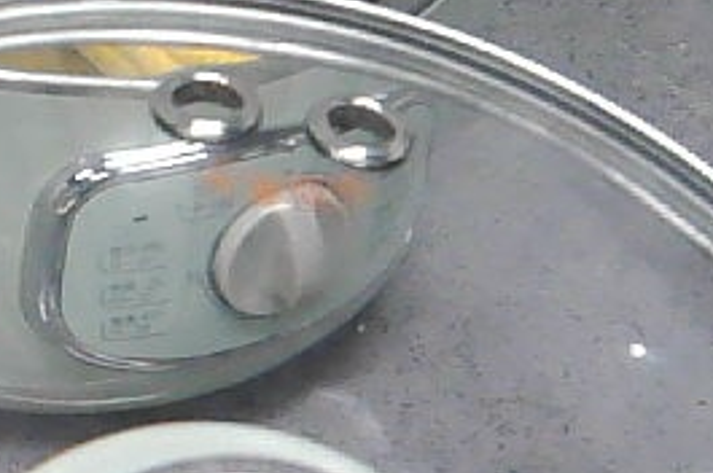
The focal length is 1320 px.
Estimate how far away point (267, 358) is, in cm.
38.5
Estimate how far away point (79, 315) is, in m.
0.337
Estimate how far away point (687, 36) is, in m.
0.584
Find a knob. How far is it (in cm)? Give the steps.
Pixel: (286, 243)
Edges: (216, 288), (348, 216)
Size in the image = sqrt((348 - 216)^2 + (288 - 216)^2) = 150 px
True size: about 3.9 cm
Depth = focal length * true size / size in the image = 1320 * 3.9 / 150 = 34.3 cm
